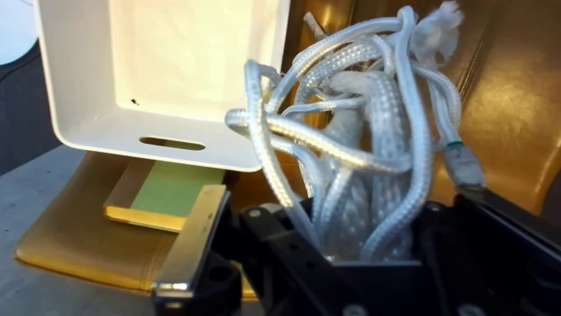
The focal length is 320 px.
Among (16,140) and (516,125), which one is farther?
(16,140)

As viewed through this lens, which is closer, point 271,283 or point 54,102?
point 271,283

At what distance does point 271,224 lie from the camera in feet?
0.379

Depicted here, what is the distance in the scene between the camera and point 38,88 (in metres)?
1.297

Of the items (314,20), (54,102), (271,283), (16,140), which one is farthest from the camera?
(16,140)

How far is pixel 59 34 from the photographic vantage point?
408 mm

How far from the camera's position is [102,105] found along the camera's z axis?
0.526 m

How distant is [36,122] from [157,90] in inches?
44.66

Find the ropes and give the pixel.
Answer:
(385,118)

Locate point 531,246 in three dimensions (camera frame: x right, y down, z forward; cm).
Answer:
(7.8, 2.7, 10.0)

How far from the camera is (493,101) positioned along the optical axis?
53.8 cm

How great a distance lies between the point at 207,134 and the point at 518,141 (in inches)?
21.07

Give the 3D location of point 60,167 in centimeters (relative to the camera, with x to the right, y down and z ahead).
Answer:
(-56.0, 2.2, 82.3)

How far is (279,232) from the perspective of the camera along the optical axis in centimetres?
10.7

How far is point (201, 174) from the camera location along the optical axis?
530mm

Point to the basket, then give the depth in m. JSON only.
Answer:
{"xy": [110, 129], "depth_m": 0.496}

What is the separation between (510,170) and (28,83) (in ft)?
5.327

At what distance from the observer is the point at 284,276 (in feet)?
0.299

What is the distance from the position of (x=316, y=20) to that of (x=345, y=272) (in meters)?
0.489
